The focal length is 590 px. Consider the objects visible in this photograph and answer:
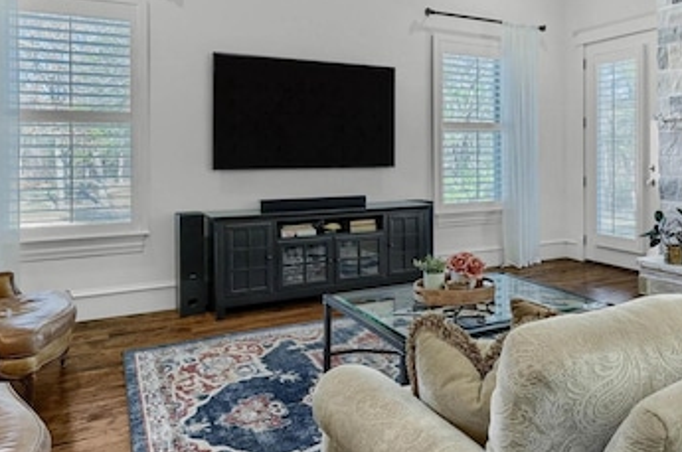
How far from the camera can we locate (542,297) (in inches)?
115

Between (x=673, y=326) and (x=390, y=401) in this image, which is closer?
(x=673, y=326)

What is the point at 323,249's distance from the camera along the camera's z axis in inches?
180

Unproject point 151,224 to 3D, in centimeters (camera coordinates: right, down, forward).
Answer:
(-134, -3, 438)

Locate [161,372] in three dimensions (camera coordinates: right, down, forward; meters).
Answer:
(-0.93, 0.75, 3.32)

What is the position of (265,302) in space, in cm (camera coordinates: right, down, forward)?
(-53, 54, 446)

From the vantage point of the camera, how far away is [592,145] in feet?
18.5

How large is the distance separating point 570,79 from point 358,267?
3032 millimetres

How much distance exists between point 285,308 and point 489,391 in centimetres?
329

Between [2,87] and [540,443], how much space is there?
12.7 ft

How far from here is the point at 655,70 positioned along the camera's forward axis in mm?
4873

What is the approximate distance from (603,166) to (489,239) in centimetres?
134

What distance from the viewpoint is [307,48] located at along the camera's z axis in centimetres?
467

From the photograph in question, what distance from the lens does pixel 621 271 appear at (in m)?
5.43

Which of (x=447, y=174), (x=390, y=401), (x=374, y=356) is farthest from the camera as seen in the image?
(x=447, y=174)

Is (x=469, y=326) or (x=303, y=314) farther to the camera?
(x=303, y=314)

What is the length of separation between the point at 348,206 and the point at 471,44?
2024 millimetres

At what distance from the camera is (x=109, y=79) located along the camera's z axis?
412 cm

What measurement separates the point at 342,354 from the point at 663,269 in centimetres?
256

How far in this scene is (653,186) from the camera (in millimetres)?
4924

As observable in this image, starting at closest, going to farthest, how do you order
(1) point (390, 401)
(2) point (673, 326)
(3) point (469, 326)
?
(2) point (673, 326) < (1) point (390, 401) < (3) point (469, 326)

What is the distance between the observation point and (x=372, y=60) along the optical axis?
4910 millimetres
